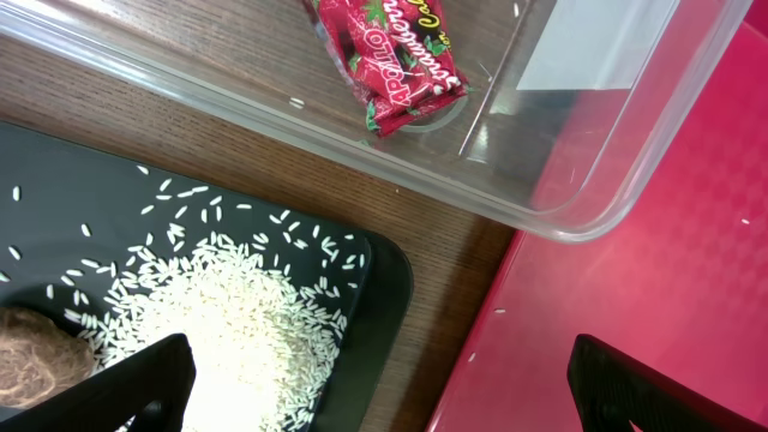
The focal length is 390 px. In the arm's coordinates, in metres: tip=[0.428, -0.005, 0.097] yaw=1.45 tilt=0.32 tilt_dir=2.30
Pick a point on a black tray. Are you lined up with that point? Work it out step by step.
Black tray: at (87, 186)
Where the gripper would land: (339, 240)
Error right in the picture ≈ -0.107 m
Error up in the picture ≈ 0.030 m
Picture right, in the arm's axes = (cos(yaw), sin(yaw)) = (cos(1.45), sin(1.45)) = (0.121, 0.993)
Picture up, in the arm's axes = (-sin(yaw), cos(yaw)) = (-0.993, 0.121)
Move = error right × picture right + error up × picture up = -0.107 × (0.121, 0.993) + 0.030 × (-0.993, 0.121) = (-0.043, -0.103) m
Goal = tip + move = (0.428, -0.005) + (-0.043, -0.103) = (0.385, -0.108) m
Distance to move = √((-0.043)² + (-0.103)²) = 0.112 m
Lined up (within 0.02 m)? 0.112 ≥ 0.02, so no
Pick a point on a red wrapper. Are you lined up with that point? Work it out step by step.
Red wrapper: at (388, 46)
Where the gripper would land: (339, 240)
Error right in the picture ≈ 0.018 m
Error up in the picture ≈ 0.086 m
Picture right, in the arm's axes = (cos(yaw), sin(yaw)) = (cos(1.45), sin(1.45)) = (0.121, 0.993)
Picture up, in the arm's axes = (-sin(yaw), cos(yaw)) = (-0.993, 0.121)
Move = error right × picture right + error up × picture up = 0.018 × (0.121, 0.993) + 0.086 × (-0.993, 0.121) = (-0.083, 0.028) m
Goal = tip + move = (0.428, -0.005) + (-0.083, 0.028) = (0.345, 0.023) m
Distance to move = √((-0.083)² + 0.028²) = 0.088 m
Lined up (within 0.02 m)? 0.088 ≥ 0.02, so no
